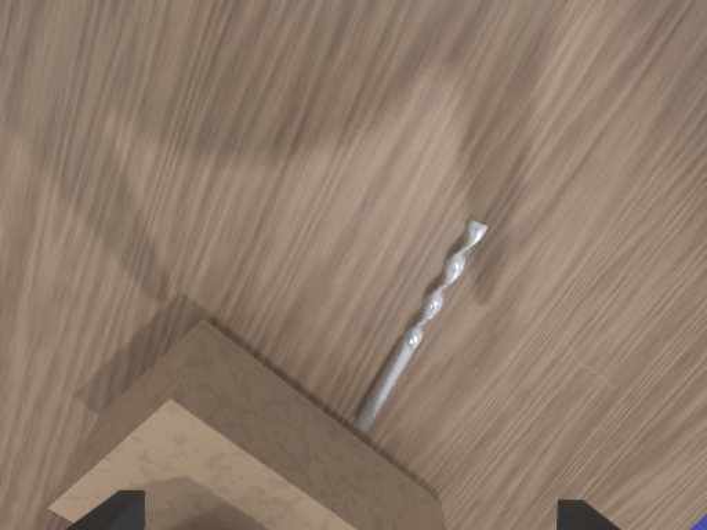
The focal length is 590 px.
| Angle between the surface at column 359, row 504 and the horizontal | 90° |
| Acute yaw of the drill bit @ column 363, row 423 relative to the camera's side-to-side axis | 66° |
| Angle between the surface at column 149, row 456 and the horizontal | 0° |
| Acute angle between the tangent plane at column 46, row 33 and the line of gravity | 90° |
